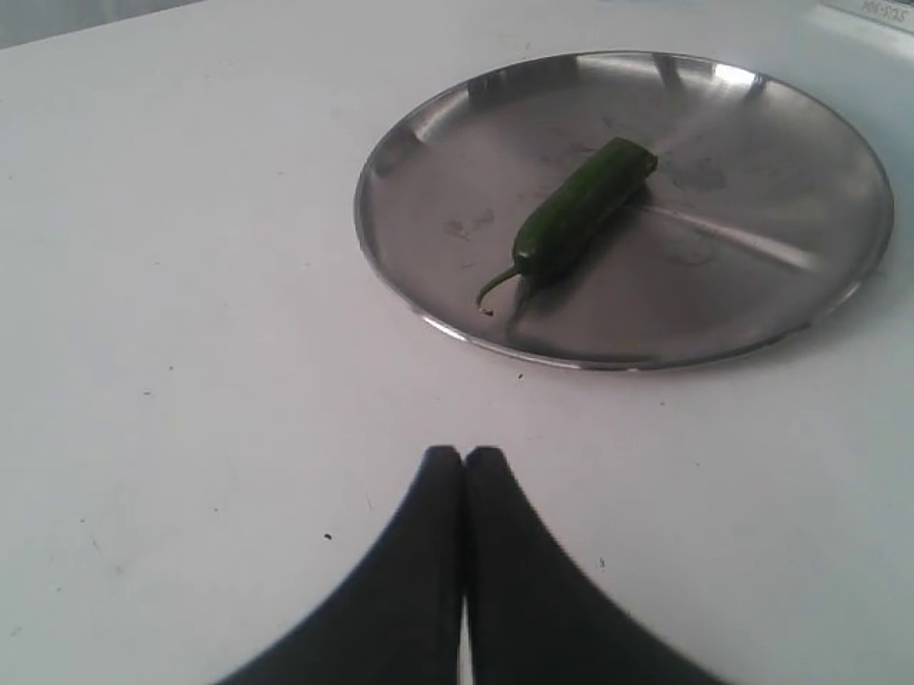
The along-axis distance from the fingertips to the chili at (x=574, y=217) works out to 22.8 centimeters.
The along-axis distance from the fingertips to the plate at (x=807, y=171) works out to 26.6 centimeters.
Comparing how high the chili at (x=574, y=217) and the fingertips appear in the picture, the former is higher.
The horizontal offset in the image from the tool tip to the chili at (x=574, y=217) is 5.5 centimeters to the right.
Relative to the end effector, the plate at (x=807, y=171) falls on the right.
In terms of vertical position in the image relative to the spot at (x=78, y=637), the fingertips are further up.
